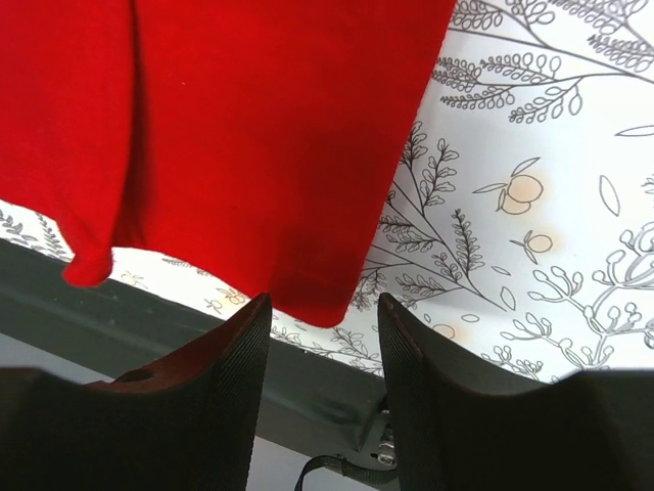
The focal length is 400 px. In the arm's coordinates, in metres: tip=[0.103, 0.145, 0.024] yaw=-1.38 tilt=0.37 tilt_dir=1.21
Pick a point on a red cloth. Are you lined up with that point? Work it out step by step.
Red cloth: pixel (223, 135)
Going straight down, the gripper lands at: (329, 288)
Offset right in the image ≈ -0.037 m
Offset up in the image ≈ 0.056 m
Image right, in the arm's axes = (cos(yaw), sin(yaw)) = (cos(-1.38), sin(-1.38)) = (0.190, -0.982)
Image up, in the arm's axes = (-sin(yaw), cos(yaw)) = (0.982, 0.190)
Move = offset right × image right + offset up × image up = -0.037 × (0.190, -0.982) + 0.056 × (0.982, 0.190) = (0.048, 0.047) m
Target = tip + move = (0.103, 0.145) + (0.048, 0.047) = (0.151, 0.192) m
Length of the move = √(0.048² + 0.047²) = 0.067 m
Lined up (within 0.02 m)? 0.067 ≥ 0.02, so no
